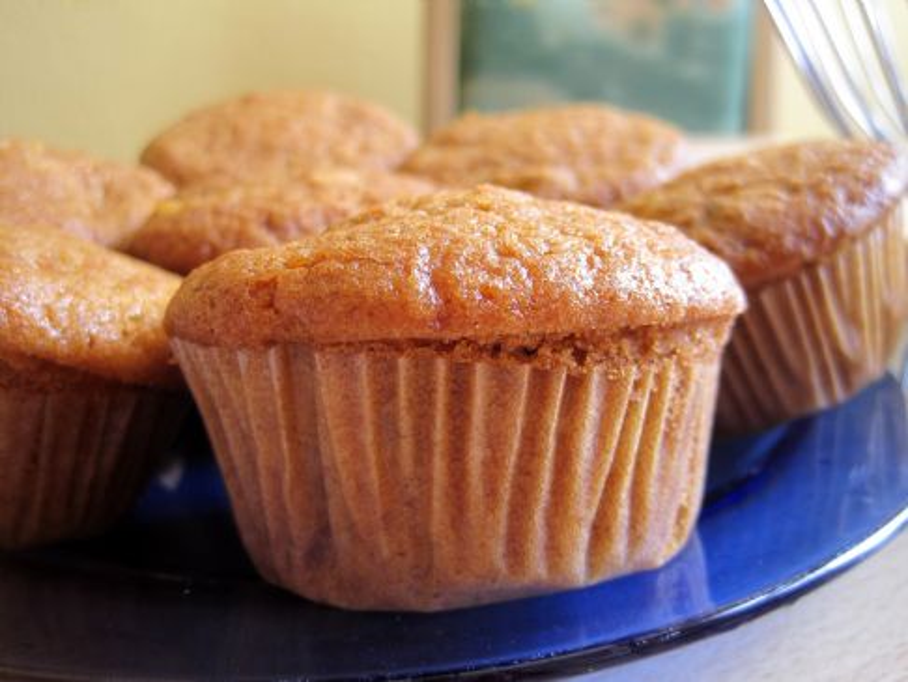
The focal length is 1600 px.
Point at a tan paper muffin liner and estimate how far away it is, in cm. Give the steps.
Location: (451, 471)
Endpoints: (219, 460), (701, 479)
Size in the image = √((701 − 219)² + (479 − 460)²) = 482 px
True size ≈ 6.0 cm
Depth = focal length × true size ÷ size in the image = 1600 × 6.0 ÷ 482 = 19.9 cm
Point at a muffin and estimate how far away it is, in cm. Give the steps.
Location: (456, 395)
Endpoints: (204, 417), (714, 378)
Size in the image = √((714 − 204)² + (417 − 378)²) = 511 px
True size ≈ 6.3 cm
Depth = focal length × true size ÷ size in the image = 1600 × 6.3 ÷ 511 = 19.7 cm
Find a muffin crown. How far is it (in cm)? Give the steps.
Location: (458, 277)
Endpoints: (178, 294), (722, 266)
Size in the image = √((722 − 178)² + (294 − 266)²) = 545 px
True size ≈ 6.5 cm
Depth = focal length × true size ÷ size in the image = 1600 × 6.5 ÷ 545 = 19.1 cm
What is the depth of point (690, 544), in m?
0.217
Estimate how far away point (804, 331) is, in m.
0.264
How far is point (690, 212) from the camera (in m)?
0.253
